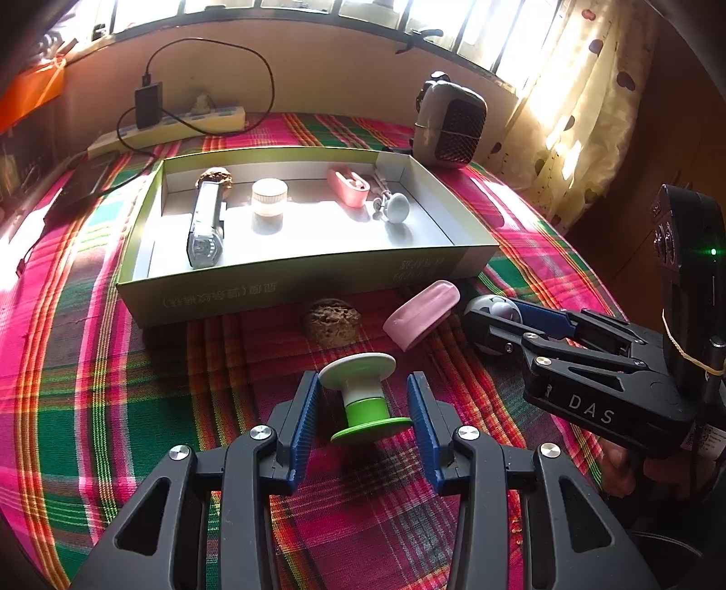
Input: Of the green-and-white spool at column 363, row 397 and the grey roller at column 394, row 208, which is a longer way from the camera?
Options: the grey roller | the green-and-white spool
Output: the grey roller
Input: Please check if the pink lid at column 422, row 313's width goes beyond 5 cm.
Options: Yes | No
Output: No
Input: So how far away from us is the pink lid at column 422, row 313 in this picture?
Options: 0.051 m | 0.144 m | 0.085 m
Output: 0.144 m
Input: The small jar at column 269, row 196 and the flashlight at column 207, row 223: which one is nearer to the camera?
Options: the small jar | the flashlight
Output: the flashlight
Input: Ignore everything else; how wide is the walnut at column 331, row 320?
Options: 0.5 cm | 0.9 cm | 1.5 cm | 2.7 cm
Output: 2.7 cm
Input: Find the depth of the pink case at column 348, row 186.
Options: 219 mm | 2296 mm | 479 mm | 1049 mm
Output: 219 mm
